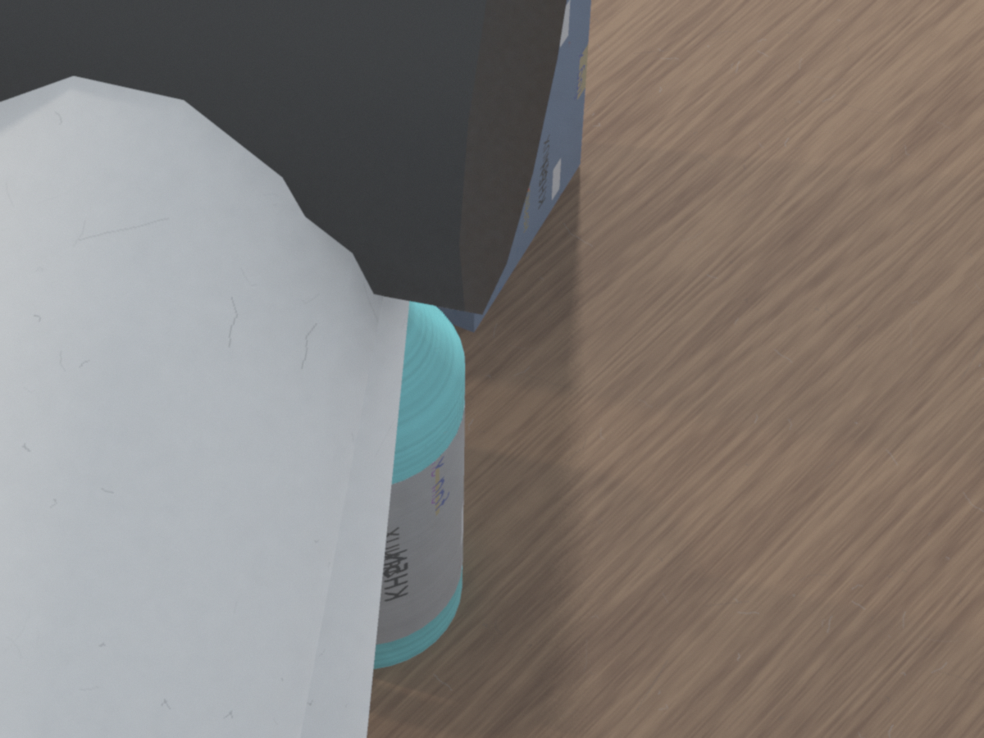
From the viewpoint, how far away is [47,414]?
38.5 centimetres

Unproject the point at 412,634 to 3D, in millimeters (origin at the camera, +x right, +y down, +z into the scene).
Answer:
(-25, 85, 802)

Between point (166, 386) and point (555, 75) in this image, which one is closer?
point (166, 386)

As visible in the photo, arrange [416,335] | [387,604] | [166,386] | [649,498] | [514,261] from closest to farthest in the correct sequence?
[166,386] < [416,335] < [387,604] < [649,498] < [514,261]

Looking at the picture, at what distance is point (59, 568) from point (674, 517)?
1.591ft

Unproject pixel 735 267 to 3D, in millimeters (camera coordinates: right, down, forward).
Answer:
(89, -37, 916)

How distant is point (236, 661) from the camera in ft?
1.291

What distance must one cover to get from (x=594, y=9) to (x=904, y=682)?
0.322m

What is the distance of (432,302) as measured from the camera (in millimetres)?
419

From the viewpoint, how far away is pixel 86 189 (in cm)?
39.1

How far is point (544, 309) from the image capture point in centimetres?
90.3

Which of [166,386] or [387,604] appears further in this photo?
[387,604]

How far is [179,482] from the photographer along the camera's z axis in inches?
15.26

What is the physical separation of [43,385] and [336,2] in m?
0.074

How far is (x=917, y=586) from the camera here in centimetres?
83.3

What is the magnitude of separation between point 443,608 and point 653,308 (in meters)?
0.157

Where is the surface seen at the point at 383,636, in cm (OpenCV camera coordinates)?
(-3.5, 8.5, 79.6)

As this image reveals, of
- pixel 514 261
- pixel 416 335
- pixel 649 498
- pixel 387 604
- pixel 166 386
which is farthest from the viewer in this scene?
pixel 514 261

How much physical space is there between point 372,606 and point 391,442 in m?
0.037

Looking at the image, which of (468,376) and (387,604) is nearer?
(387,604)

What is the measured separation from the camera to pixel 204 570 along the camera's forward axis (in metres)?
0.388

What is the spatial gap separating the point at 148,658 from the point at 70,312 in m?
0.055

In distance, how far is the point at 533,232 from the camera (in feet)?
3.016
